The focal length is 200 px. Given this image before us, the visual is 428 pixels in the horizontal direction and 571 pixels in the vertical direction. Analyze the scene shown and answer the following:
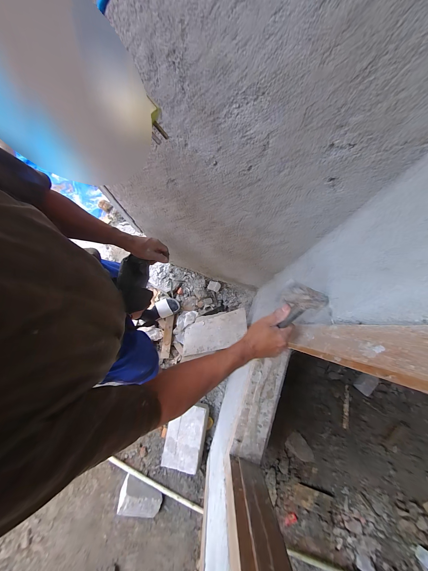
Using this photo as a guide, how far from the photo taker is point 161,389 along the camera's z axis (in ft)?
1.122

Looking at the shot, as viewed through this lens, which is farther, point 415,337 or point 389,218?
point 389,218

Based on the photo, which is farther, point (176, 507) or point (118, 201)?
point (176, 507)

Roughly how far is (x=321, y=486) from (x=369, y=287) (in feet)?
4.388

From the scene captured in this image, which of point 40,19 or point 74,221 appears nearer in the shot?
point 40,19

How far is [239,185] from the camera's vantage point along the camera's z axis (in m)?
0.378

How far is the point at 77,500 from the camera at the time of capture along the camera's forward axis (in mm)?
1071

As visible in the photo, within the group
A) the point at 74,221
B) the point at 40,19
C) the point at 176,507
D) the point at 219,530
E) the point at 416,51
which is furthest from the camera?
the point at 176,507

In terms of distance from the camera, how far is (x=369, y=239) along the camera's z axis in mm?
291

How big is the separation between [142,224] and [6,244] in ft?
1.883

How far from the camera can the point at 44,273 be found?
239 millimetres

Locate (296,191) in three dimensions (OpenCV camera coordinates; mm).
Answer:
(146, -165, 349)

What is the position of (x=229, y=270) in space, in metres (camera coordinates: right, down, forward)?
(0.078, -0.076, 0.969)

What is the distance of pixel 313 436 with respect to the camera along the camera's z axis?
1061 mm

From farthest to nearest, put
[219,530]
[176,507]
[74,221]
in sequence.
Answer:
1. [176,507]
2. [219,530]
3. [74,221]

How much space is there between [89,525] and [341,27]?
1874mm

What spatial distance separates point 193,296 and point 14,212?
1.056m

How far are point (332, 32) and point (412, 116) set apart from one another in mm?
116

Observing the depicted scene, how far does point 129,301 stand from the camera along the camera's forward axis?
1.736ft

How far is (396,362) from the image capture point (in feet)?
0.614

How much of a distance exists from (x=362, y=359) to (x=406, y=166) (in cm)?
24.8

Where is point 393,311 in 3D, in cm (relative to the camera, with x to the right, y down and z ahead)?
(18.9, 2.7, 21.0)

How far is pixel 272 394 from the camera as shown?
0.662 m
